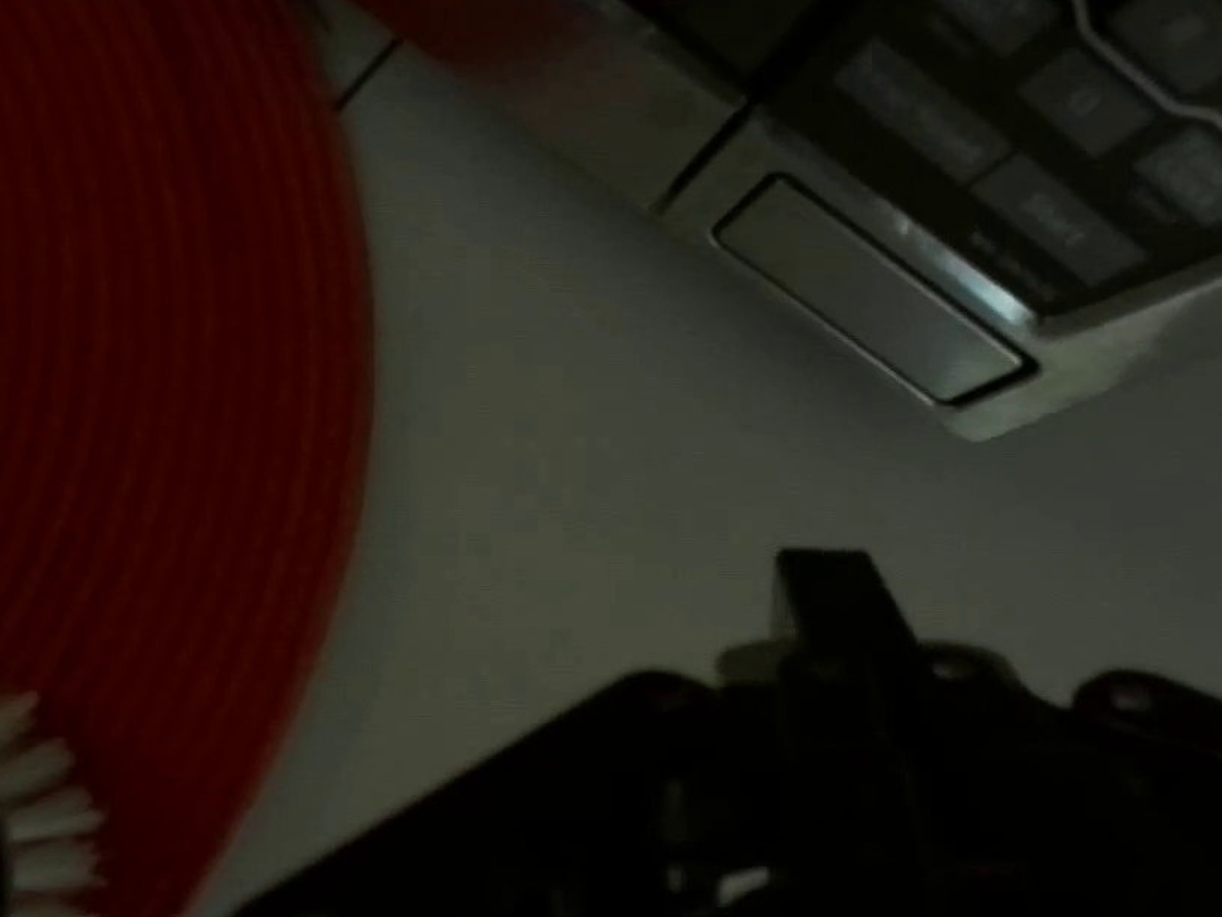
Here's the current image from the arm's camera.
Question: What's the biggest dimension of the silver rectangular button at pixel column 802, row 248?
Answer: 6cm

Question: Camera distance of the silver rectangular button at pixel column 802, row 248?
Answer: 21cm

